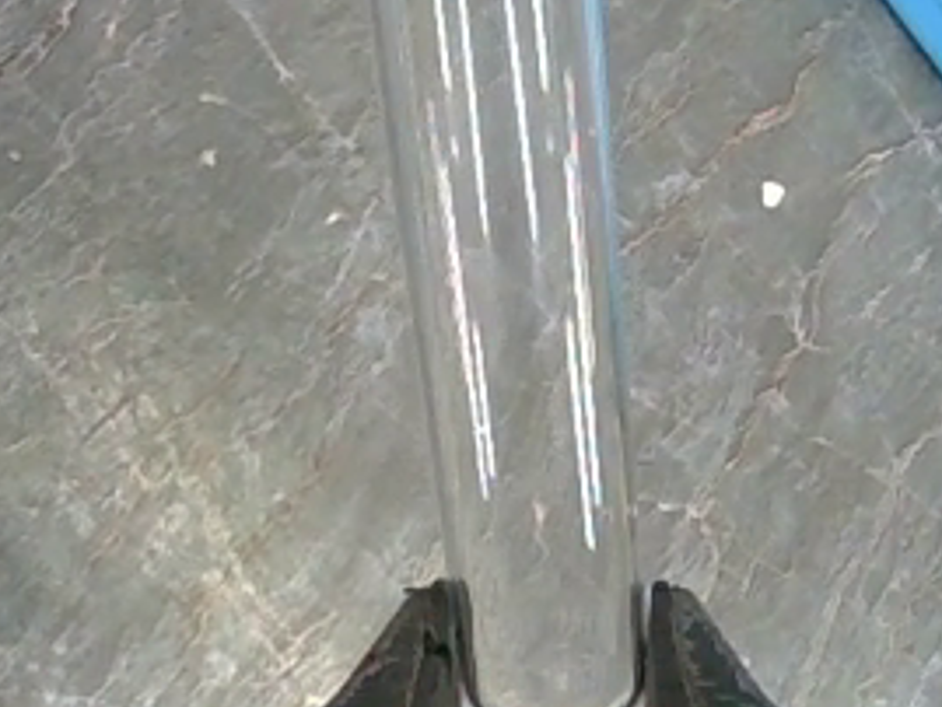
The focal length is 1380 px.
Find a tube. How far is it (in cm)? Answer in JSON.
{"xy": [502, 201], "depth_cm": 11.5}
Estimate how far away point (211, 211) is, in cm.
25.1
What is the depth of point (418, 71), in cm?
11.1
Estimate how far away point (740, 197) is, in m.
0.32
